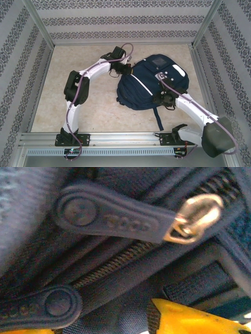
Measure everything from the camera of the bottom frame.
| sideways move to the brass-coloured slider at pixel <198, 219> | right by 3.1 cm |
